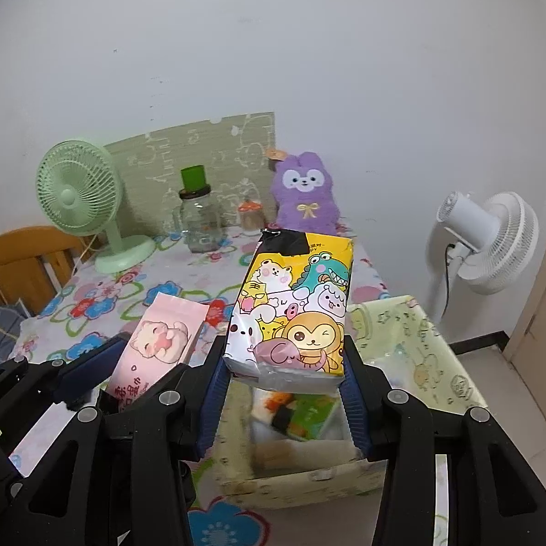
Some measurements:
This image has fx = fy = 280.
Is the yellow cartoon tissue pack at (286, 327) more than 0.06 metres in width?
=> No.
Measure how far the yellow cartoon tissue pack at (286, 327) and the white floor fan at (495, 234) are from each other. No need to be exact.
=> 0.68 metres.
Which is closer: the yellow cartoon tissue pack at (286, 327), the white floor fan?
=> The yellow cartoon tissue pack.
